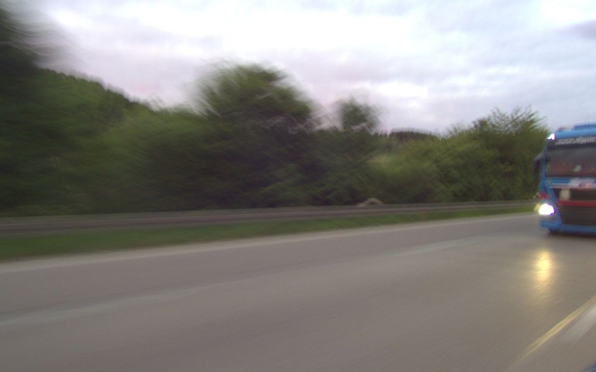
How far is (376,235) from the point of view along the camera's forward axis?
40.8 ft

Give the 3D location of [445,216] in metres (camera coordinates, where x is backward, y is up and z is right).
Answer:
(-20.43, -1.51, 7.56)

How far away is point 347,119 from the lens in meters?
23.2

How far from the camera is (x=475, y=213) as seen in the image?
2293 centimetres

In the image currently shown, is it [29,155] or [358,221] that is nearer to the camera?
[29,155]

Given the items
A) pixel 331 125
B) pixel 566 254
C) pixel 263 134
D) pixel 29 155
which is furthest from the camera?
pixel 331 125

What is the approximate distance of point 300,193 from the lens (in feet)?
60.7

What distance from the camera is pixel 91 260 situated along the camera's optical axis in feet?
25.1

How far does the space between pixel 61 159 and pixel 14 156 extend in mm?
1294

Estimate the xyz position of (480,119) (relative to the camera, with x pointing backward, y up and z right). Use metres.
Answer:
(-37.35, 5.95, 16.95)

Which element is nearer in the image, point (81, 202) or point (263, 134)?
point (81, 202)

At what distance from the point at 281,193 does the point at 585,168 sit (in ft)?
36.6

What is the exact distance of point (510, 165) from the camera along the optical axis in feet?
124

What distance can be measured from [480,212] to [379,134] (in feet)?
24.1

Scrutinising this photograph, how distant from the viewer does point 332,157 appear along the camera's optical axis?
23.0 meters

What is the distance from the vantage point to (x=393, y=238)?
11802 millimetres

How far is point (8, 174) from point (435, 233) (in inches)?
544

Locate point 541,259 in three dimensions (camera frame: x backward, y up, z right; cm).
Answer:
(-874, -153, 526)

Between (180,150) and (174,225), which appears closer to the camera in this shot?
(174,225)

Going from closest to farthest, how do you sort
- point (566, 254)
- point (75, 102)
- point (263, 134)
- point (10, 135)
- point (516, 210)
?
1. point (566, 254)
2. point (10, 135)
3. point (75, 102)
4. point (263, 134)
5. point (516, 210)

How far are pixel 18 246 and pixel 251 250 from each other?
16.0ft

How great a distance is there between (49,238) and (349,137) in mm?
16697

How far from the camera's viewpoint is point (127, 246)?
903 centimetres
